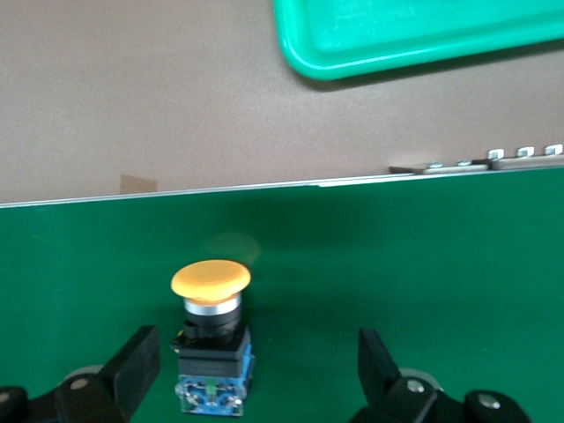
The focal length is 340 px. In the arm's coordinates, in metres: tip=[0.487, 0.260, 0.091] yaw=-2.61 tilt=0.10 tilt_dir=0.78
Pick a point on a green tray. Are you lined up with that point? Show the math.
Green tray: at (331, 40)
Where the gripper would land: (269, 312)
Offset right in the image ≈ 0.037 m
Offset up in the image ≈ 0.165 m
Image right, in the arm's axes = (cos(yaw), sin(yaw)) = (cos(-2.61), sin(-2.61)) = (-0.862, -0.507)
Image up, in the arm's axes = (-sin(yaw), cos(yaw)) = (0.507, -0.862)
Move = offset right × image right + offset up × image up = 0.037 × (-0.862, -0.507) + 0.165 × (0.507, -0.862) = (0.052, -0.161) m
Goal = tip + move = (0.487, 0.260) + (0.052, -0.161) = (0.539, 0.099) m
Length of the move = √(0.052² + (-0.161)²) = 0.169 m
Lined up (within 0.02 m)? 0.169 ≥ 0.02, so no
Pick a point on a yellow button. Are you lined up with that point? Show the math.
Yellow button: at (210, 281)
Where the gripper would land: (269, 312)
Offset right in the image ≈ -0.027 m
Offset up in the image ≈ 0.024 m
Image right, in the arm's axes = (cos(yaw), sin(yaw)) = (cos(-2.61), sin(-2.61)) = (-0.862, -0.507)
Image up, in the arm's axes = (-sin(yaw), cos(yaw)) = (0.507, -0.862)
Move = offset right × image right + offset up × image up = -0.027 × (-0.862, -0.507) + 0.024 × (0.507, -0.862) = (0.035, -0.007) m
Goal = tip + move = (0.487, 0.260) + (0.035, -0.007) = (0.522, 0.253) m
Length of the move = √(0.035² + (-0.007)²) = 0.036 m
Lined up (within 0.02 m)? 0.036 ≥ 0.02, so no
